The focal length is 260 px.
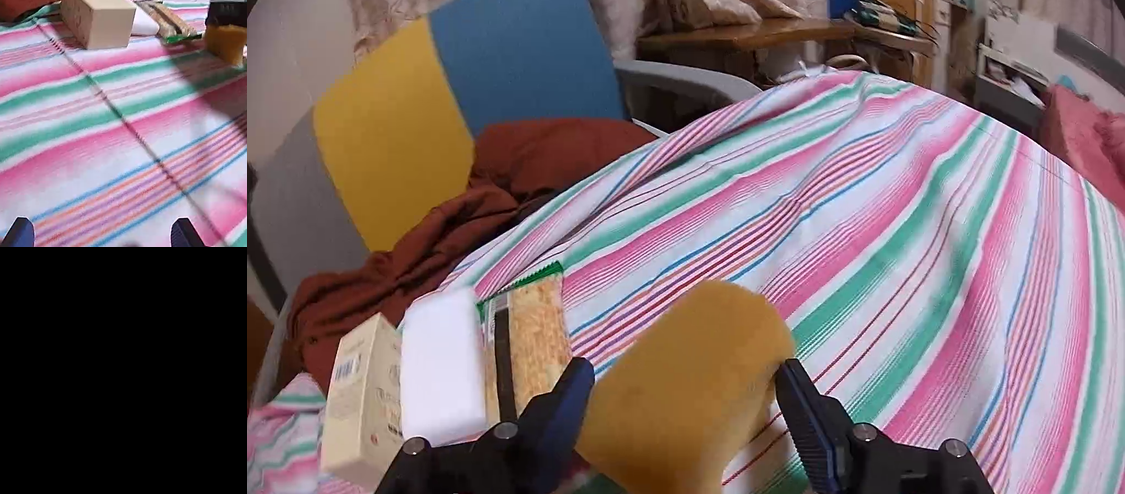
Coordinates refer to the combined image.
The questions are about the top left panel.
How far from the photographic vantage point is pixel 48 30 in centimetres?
28.8

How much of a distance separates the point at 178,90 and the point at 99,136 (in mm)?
103

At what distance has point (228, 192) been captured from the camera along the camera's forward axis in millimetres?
177

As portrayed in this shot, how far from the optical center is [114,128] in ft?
0.65

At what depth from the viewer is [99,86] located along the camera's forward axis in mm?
230

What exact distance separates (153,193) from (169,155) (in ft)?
0.12

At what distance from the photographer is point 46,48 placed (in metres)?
0.26

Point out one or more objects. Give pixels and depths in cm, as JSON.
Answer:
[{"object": "striped cloth", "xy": [65, 126], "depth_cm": 19.0}]

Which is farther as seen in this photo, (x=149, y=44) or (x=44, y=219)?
(x=149, y=44)

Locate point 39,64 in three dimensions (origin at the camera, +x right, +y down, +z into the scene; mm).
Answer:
(-79, -58, 240)

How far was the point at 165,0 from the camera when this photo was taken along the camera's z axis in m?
0.43

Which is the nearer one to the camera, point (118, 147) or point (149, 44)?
point (118, 147)

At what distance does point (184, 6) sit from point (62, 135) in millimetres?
363

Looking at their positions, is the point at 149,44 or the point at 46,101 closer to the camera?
the point at 46,101

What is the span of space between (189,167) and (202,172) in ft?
0.03

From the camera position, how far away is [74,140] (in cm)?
18.3

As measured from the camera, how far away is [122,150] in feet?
0.61

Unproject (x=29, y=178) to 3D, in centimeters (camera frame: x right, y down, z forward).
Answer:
(-5.9, 3.4, 15.6)
